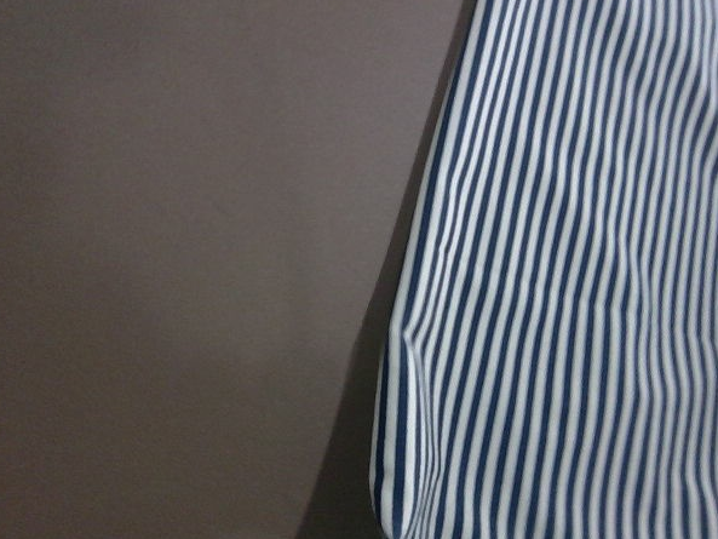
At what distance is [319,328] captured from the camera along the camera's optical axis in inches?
7.06

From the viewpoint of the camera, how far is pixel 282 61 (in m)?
0.194

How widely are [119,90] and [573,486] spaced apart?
0.209 m

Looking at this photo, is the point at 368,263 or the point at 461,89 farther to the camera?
the point at 461,89

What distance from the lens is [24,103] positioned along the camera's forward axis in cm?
16.6

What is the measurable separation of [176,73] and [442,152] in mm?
95

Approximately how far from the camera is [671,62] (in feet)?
0.836

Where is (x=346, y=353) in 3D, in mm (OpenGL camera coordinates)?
(-4, -27, -180)

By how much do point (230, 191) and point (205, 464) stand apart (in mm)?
84

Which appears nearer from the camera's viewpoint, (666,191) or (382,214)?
(382,214)

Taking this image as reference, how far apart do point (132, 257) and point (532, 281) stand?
0.466ft

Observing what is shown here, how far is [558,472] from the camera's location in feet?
0.679

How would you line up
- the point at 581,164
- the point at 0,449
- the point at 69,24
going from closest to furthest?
the point at 0,449 → the point at 69,24 → the point at 581,164

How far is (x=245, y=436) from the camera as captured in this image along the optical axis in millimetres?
168

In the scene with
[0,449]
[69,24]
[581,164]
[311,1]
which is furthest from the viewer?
[581,164]

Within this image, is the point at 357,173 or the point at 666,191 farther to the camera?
the point at 666,191

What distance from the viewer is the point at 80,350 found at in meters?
0.160

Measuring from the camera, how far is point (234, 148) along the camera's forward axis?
0.605 feet

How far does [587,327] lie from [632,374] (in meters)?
0.028

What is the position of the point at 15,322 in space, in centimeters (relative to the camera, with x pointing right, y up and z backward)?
(-9.6, -1.5, -15.7)

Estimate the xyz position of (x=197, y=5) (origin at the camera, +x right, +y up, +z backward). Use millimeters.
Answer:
(-53, 88, -187)

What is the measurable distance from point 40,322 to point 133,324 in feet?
0.081

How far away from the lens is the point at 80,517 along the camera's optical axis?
15.3 cm
